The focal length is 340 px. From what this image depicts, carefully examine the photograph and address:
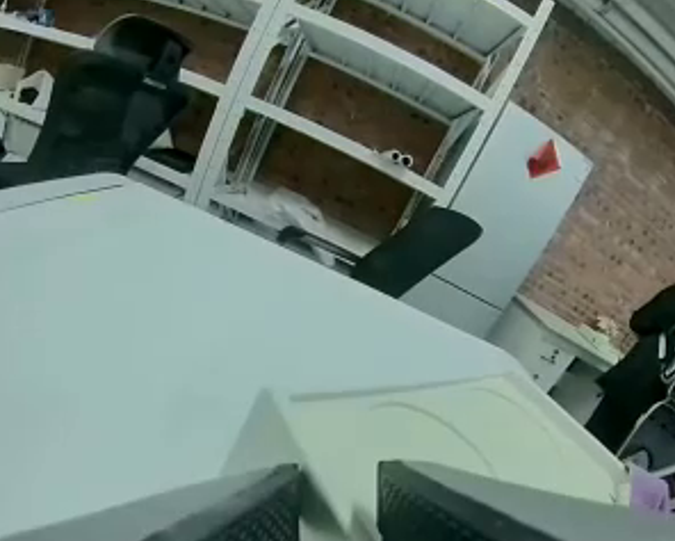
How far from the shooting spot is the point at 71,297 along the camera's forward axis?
23.7cm

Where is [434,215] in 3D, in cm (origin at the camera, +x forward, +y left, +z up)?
(123.4, -35.2, 20.2)

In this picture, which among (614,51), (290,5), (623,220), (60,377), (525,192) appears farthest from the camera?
(623,220)

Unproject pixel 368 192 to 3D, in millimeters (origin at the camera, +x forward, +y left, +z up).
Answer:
(2204, -196, 500)

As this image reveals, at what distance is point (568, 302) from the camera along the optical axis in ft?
7.821

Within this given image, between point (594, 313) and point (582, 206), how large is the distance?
90.2cm

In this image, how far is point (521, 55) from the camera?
1.295 metres

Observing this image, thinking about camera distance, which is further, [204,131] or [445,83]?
[204,131]

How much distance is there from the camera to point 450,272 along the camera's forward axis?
167.1 centimetres

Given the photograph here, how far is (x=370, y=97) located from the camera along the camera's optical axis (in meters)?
2.022

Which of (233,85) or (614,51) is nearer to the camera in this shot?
(233,85)

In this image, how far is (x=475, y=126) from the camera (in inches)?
57.98

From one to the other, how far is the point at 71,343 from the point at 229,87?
4.898 feet

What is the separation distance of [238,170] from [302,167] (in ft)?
1.318

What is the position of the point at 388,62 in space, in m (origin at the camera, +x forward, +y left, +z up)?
(1.437, -0.225, 0.936)

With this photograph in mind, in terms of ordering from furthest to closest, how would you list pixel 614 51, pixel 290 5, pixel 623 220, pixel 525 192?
pixel 623 220 → pixel 614 51 → pixel 525 192 → pixel 290 5

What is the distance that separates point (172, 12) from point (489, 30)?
195.5cm

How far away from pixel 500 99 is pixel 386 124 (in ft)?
2.723

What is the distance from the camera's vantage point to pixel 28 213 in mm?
303

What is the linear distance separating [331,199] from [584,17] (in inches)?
84.67

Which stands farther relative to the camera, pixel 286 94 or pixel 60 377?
pixel 286 94

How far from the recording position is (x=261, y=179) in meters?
2.185

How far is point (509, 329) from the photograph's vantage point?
2.042m
